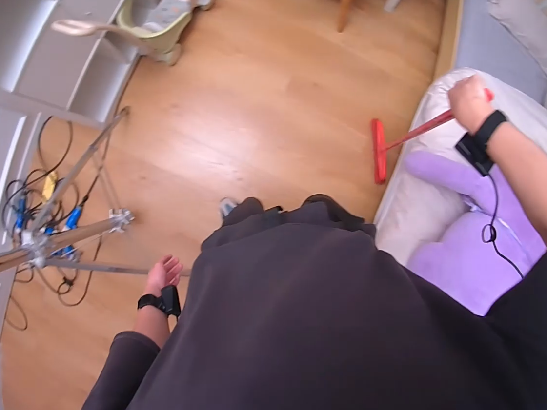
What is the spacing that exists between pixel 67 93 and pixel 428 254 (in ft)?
5.195

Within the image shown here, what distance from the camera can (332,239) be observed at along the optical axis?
42.2 centimetres

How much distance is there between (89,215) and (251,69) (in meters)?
1.149

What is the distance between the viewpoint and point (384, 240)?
1.227 m

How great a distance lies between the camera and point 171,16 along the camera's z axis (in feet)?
3.777

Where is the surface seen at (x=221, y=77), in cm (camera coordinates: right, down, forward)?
(-25.5, -65.7, 143.6)

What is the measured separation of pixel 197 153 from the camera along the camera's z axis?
56.40 inches

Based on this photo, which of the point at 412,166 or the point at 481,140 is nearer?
the point at 481,140

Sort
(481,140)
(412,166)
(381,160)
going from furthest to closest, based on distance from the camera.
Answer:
(381,160) > (412,166) > (481,140)

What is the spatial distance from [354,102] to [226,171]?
30.52 inches

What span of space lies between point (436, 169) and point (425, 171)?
0.050 meters

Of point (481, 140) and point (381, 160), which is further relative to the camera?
point (381, 160)

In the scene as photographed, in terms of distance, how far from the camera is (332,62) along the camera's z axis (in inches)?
59.78

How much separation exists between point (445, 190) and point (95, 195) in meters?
1.630

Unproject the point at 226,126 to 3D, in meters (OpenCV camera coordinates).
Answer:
(-0.233, -0.395, 1.465)

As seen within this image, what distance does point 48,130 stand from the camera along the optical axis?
1.313 meters

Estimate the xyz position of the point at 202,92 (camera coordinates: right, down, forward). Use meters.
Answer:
(-0.358, -0.587, 1.451)

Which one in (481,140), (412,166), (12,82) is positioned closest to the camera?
(481,140)

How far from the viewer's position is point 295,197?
4.797ft

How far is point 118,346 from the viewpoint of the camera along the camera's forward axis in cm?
34.2

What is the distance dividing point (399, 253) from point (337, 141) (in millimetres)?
660

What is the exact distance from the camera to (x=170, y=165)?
140.5 cm

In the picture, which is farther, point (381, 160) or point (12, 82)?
point (381, 160)
